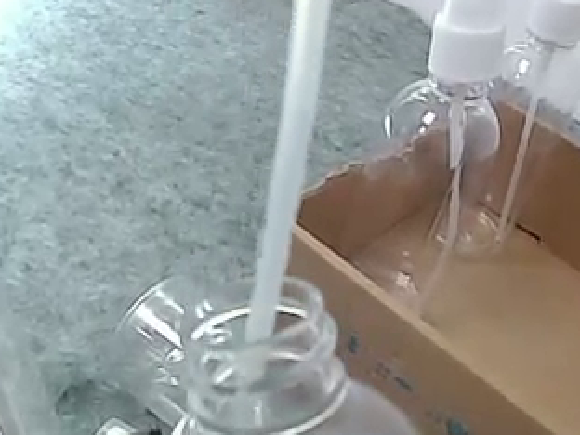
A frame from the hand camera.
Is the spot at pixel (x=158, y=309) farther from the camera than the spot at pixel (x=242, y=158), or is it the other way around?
the spot at pixel (x=242, y=158)

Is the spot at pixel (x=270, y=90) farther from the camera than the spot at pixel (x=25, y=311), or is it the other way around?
the spot at pixel (x=270, y=90)

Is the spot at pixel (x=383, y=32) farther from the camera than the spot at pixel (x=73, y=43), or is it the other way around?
the spot at pixel (x=383, y=32)

